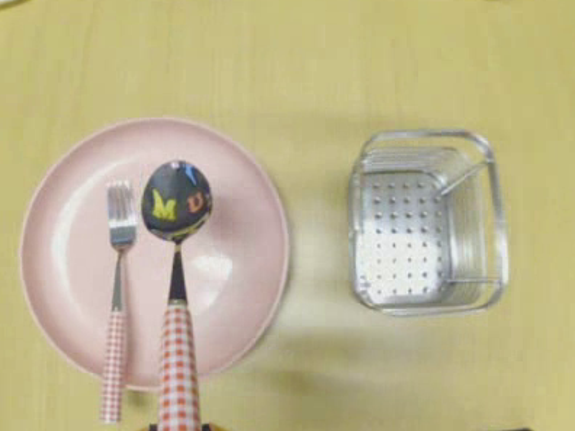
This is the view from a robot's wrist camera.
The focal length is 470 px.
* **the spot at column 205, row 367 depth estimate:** 11.4 inches
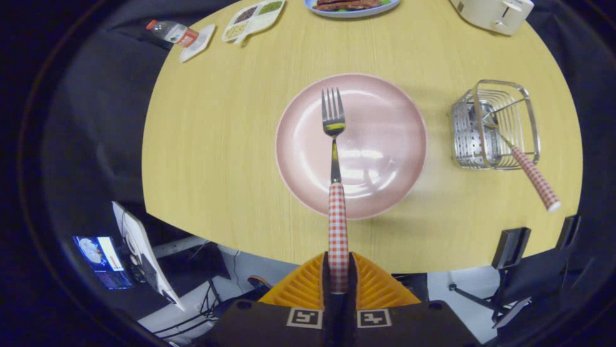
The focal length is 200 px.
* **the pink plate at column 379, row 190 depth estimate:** 9.7 inches
